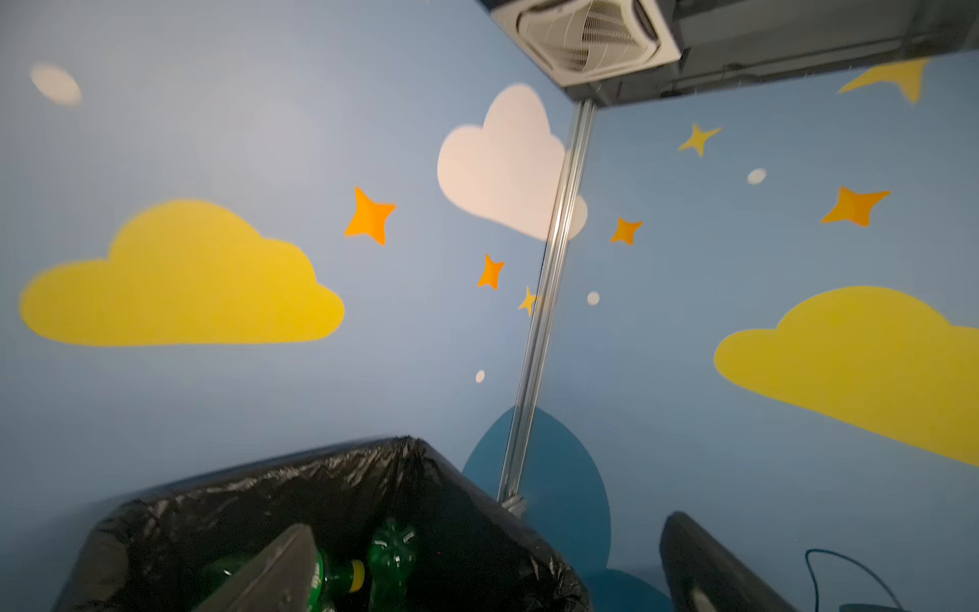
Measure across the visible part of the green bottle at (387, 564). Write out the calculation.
Actual span ≈ 5.2 cm
Edge pixels: (367, 564), (414, 566)
Apparent span = sqrt((414 - 367)^2 + (566 - 564)^2) = 47 px
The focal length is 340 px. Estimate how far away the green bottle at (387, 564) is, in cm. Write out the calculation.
Distance from the camera = focal length * actual span / apparent span = 340 * 5.2 / 47 = 37.6 cm
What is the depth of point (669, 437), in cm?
62.0
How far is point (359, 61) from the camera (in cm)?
35.2
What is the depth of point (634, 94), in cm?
62.7
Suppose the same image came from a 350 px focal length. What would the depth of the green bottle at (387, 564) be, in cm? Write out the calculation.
Distance from the camera = focal length * actual span / apparent span = 350 * 5.2 / 47 = 38.7 cm
